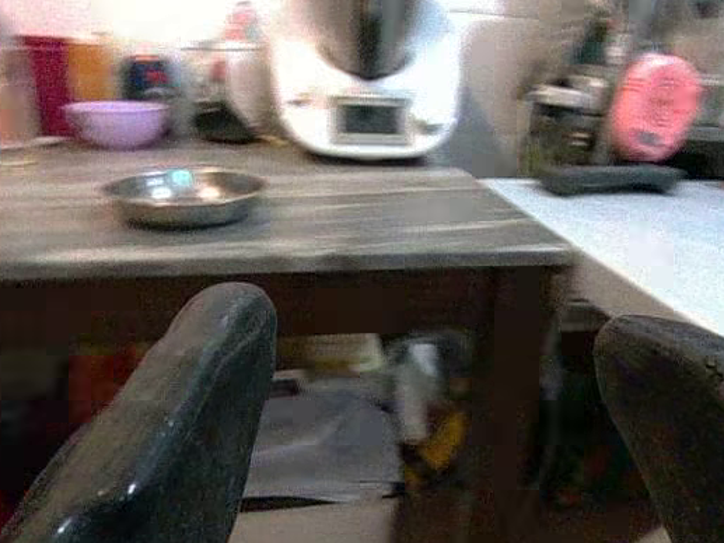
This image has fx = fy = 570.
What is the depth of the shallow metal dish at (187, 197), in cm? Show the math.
Physical span ≈ 12.9 cm
Endpoints: (114, 201), (258, 194)
Apparent span = sqrt((258 - 114)^2 + (201 - 194)^2) = 144 px
Depth = focal length * physical span / apparent span = 570 * 12.9 / 144 = 51.1 cm
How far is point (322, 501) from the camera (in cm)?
90.0
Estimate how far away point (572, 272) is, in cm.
55.3
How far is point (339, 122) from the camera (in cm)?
85.6
